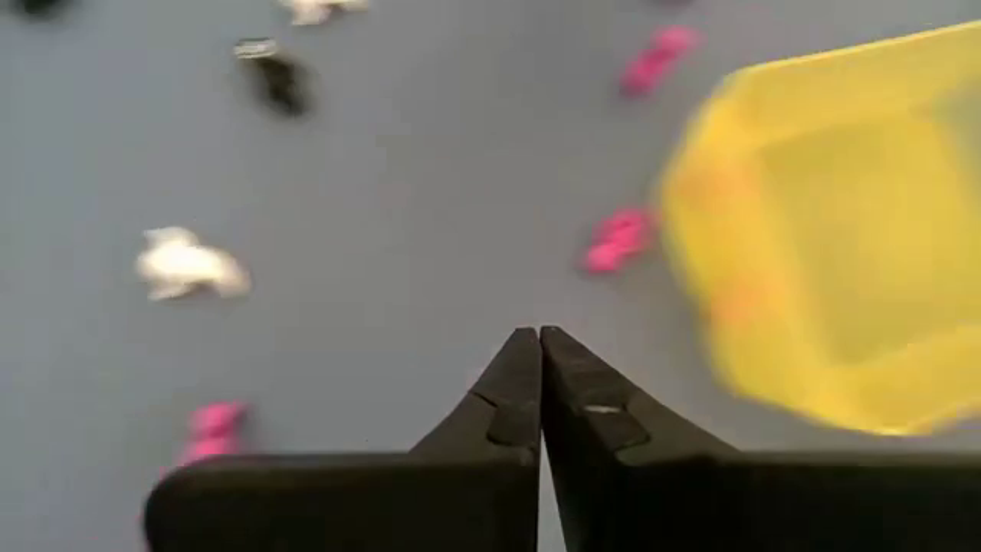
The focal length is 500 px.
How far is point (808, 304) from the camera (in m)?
0.230
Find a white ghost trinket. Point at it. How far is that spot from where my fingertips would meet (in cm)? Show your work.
Where the fingertips would meet: pixel (536, 362), depth ≈ 10.9 cm
White ghost trinket: pixel (181, 266), depth ≈ 18.6 cm
Forward = object depth - fingertip depth = 18.6 - 10.9 = 7.7 cm
Right of the fingertips ≈ -12.5 cm
Down from the fingertips ≈ -2.3 cm
Distance = √(forward² + right² + down²) = √(7.7² + (-12.5)² + (-2.3)²) = 14.9 cm
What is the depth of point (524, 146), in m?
0.227
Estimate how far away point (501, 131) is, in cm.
22.7
